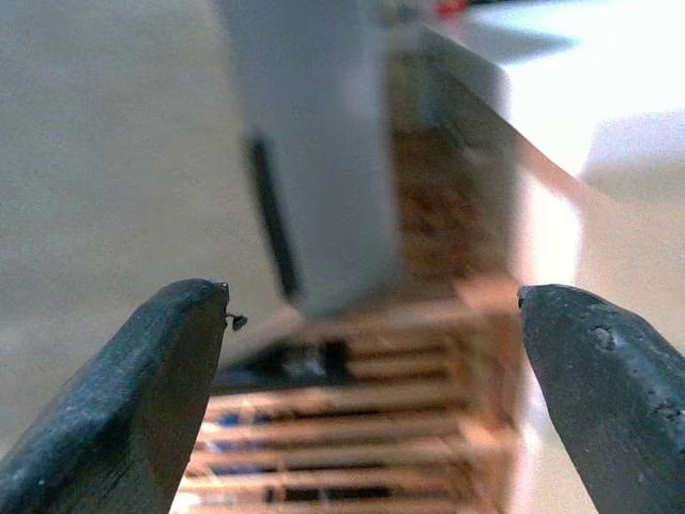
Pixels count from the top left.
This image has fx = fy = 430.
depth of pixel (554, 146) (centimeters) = 23.9
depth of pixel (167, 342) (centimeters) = 6.8
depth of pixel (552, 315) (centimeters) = 8.4
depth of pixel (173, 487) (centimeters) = 7.4
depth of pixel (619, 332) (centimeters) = 6.8
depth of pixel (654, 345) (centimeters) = 6.6
